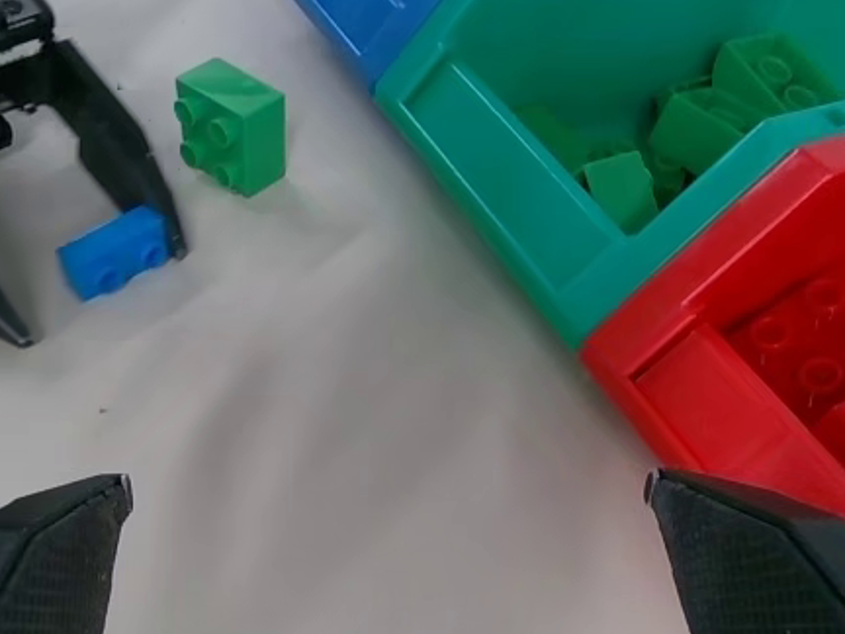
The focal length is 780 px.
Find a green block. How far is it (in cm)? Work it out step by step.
Position in the image: (231, 112)
Endpoints: (229, 65), (229, 188)
Size in pixels = 188 - 65 = 123 px
Physical size ~ 3.8 cm
Distance = focal length * physical size / size in pixels = 780 * 3.8 / 123 = 24.1 cm
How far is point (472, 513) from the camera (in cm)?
20.8
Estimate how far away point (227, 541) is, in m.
0.197
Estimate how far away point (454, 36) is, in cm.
22.7
